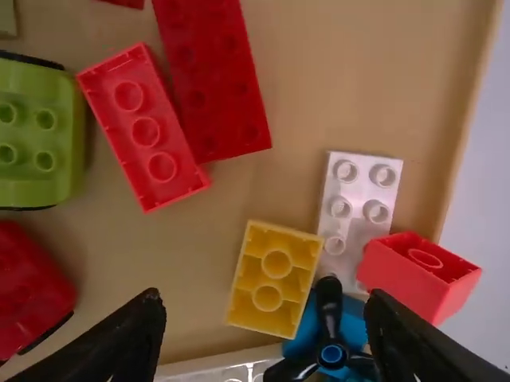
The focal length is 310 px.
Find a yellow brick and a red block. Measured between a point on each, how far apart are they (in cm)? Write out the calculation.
Yellow brick: at (279, 258), depth ≈ 13.5 cm
Red block: at (221, 114), depth ≈ 12.0 cm
Gap in the image plane ≈ 6.3 cm
Depth gap = 13.5 − 12.0 = 1.5 cm
Straight-line distance = √(gap in the image plane² + depth gap²) = √(6.3² + 1.5²) = 6.5 cm
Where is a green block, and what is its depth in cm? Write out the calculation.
Pixel: (41, 99)
Edges: (42, 66), (42, 206)
Span in the image = 206 − 66 = 140 px
Physical span ≈ 5.6 cm
Distance = focal length × physical span / span in the image = 310 × 5.6 / 140 = 12.4 cm
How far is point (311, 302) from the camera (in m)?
0.142
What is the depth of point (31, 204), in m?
0.127
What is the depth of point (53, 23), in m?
0.136
